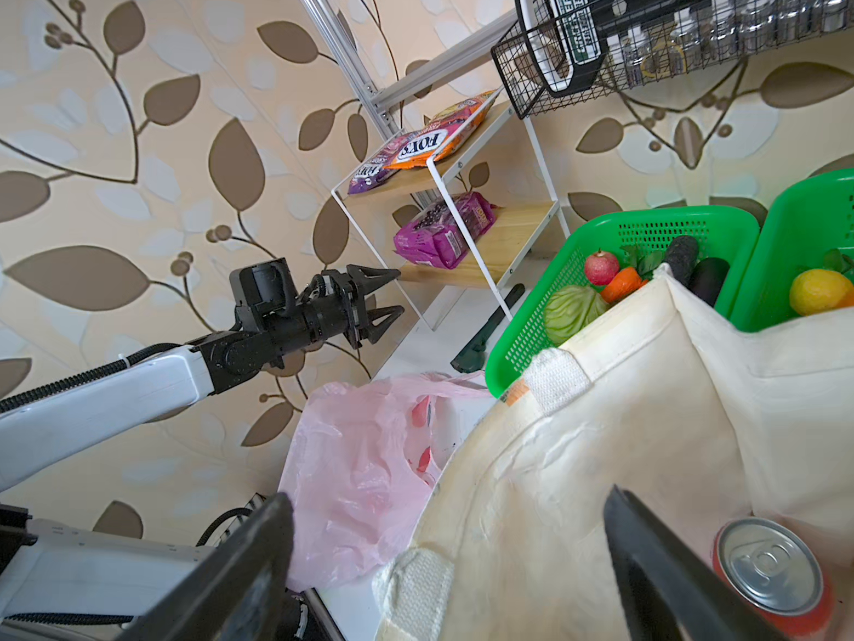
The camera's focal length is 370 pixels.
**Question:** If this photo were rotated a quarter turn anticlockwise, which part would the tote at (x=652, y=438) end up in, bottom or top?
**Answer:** top

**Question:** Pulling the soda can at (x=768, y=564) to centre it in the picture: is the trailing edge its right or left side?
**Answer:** right

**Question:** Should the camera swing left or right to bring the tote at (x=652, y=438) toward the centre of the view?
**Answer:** right

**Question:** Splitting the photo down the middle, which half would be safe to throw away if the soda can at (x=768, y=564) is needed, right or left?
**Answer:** left

